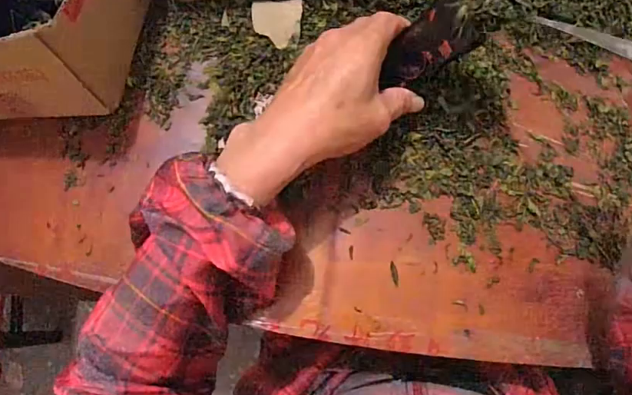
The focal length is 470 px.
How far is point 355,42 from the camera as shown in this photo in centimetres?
30.2

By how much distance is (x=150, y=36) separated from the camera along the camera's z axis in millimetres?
408

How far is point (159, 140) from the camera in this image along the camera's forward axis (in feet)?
1.295

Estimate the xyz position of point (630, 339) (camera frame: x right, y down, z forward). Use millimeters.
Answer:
(225, 105, 275)

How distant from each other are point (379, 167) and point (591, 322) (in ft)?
0.763

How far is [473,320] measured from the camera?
0.355 m

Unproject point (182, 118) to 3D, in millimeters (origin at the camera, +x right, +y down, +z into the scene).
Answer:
(-119, -68, 398)

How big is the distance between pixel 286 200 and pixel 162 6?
225 mm

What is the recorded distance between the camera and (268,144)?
29.1cm

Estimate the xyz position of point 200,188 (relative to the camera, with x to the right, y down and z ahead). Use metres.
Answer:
(-0.071, -0.006, 0.280)

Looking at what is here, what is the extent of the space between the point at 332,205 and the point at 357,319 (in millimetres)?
93

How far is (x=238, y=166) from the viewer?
286 mm

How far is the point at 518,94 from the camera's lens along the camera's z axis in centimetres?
39.8

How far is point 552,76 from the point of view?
1.317ft

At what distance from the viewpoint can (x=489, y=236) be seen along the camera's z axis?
0.371 metres

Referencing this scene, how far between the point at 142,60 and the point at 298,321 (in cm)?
27.1
